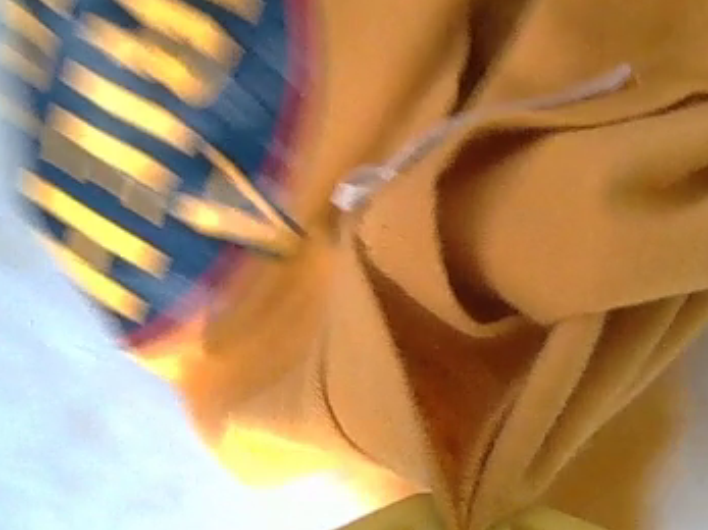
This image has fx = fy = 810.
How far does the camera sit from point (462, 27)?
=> The camera sees point (462, 27) at a depth of 14.8 cm.
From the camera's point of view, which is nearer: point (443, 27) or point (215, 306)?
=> Point (443, 27) and point (215, 306) differ in depth, and the closer of them is point (443, 27).
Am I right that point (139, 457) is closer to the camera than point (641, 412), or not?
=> nope
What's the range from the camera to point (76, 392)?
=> In this image, the depth of point (76, 392) is roughly 25.3 cm.
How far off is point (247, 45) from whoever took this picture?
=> Judging by eye, point (247, 45) is 15.9 cm from the camera.
